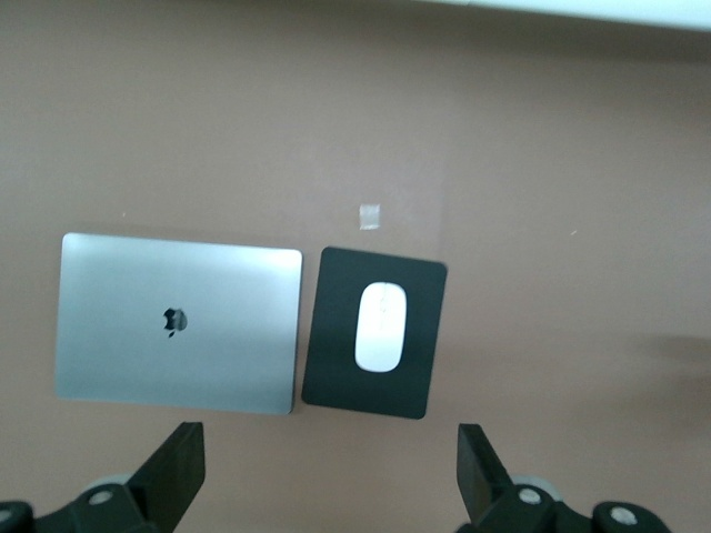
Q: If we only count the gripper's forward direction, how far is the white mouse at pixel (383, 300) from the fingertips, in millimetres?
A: 387
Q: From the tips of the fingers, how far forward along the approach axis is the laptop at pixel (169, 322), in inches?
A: 14.7
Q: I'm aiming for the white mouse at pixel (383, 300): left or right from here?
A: right
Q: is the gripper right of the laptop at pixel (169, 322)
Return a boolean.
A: True
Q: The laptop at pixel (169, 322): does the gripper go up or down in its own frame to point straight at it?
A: down
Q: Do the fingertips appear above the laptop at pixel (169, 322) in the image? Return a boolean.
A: False
